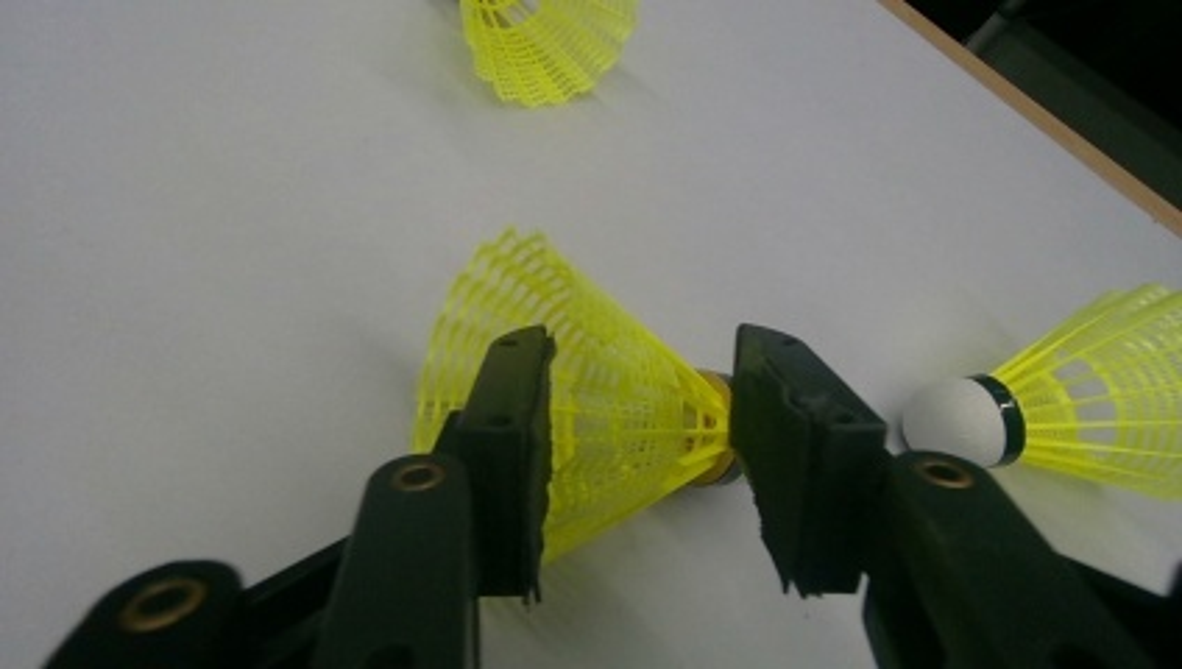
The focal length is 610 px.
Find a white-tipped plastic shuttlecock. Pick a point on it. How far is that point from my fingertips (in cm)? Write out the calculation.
Where the fingertips would meet: at (637, 370), depth: about 11.2 cm
White-tipped plastic shuttlecock: at (547, 43), depth: about 21.7 cm
Ahead = object depth - fingertip depth = 21.7 - 11.2 = 10.5 cm
Right of the fingertips: about -2.4 cm
Down from the fingertips: about -11.1 cm
Distance = sqrt(ahead^2 + right^2 + down^2) = sqrt(10.5^2 + (-2.4)^2 + (-11.1)^2) = 15.5 cm
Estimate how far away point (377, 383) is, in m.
0.14
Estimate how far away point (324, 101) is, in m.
0.18
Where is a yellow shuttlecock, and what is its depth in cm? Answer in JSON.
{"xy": [1071, 411], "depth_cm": 15.9}
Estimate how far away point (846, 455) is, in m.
0.07
